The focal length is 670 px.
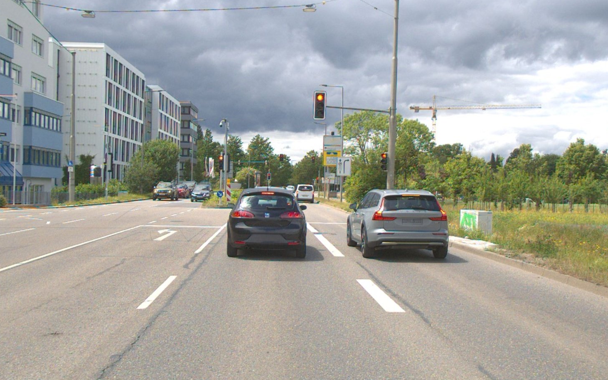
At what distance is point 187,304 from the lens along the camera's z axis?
8.64 m

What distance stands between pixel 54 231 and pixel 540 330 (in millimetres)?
17759

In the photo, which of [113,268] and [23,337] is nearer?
[23,337]

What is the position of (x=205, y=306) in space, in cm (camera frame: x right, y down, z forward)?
(-127, 143, 860)

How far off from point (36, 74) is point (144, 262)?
61874 millimetres

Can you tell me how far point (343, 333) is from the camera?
719cm

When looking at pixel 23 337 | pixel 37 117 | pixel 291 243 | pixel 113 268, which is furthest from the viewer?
pixel 37 117

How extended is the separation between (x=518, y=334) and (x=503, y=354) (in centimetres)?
92

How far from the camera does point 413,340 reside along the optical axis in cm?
687

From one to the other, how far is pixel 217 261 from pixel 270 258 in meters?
1.25

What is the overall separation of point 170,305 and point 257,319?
1.36 m

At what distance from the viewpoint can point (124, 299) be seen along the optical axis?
8.93 meters

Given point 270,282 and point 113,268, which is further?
point 113,268

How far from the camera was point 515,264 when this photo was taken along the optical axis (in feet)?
45.0

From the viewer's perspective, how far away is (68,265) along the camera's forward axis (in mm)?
12455

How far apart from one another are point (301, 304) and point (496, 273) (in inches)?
198

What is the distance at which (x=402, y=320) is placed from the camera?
312 inches

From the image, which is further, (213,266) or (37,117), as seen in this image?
(37,117)

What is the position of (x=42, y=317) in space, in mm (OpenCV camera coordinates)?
(-3029, 1410, 7701)

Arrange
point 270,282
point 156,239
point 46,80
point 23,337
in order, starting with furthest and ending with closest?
point 46,80, point 156,239, point 270,282, point 23,337

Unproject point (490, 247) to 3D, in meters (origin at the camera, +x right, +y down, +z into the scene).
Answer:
(4.31, 1.27, 15.66)

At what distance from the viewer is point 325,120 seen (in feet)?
112

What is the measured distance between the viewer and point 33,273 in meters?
11.2
